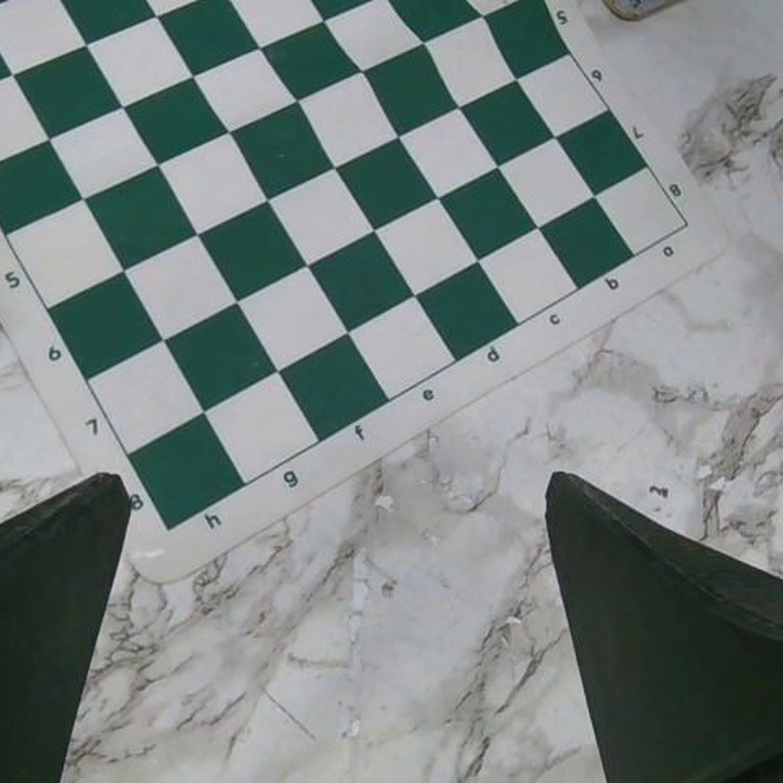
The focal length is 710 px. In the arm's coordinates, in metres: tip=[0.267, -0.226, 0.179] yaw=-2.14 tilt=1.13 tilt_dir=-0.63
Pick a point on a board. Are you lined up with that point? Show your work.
Board: pixel (302, 204)
Spot straight below the gripper: (300, 539)
Error right in the image: about -0.002 m
Error up in the image: about 0.155 m
Image right, in the arm's axes = (cos(yaw), sin(yaw)) = (cos(-2.14), sin(-2.14)) = (-0.539, -0.842)
Image up, in the arm's axes = (-sin(yaw), cos(yaw)) = (0.842, -0.539)
Move = error right * image right + error up * image up = -0.002 * (-0.539, -0.842) + 0.155 * (0.842, -0.539) = (0.132, -0.082) m
New position = tip + move = (0.267, -0.226) + (0.132, -0.082) = (0.399, -0.308) m
Distance to move = sqrt(0.132^2 + (-0.082)^2) = 0.155 m
Lined up (within 0.02 m)? 0.155 >= 0.02, so no
